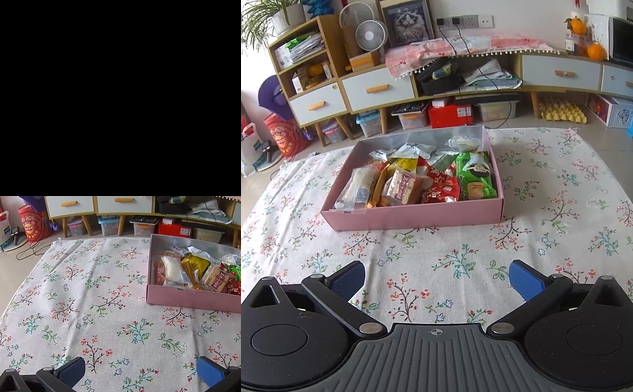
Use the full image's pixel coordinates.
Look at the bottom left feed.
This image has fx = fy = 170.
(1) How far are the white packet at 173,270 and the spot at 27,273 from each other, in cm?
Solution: 104.8 centimetres
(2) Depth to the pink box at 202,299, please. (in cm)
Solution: 26.9 centimetres
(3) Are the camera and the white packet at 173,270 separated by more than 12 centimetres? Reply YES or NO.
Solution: YES
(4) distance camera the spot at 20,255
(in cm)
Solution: 123.2 centimetres
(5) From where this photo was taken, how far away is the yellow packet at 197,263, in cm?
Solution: 34.3 centimetres
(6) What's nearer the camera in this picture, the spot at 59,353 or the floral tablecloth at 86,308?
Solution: the spot at 59,353
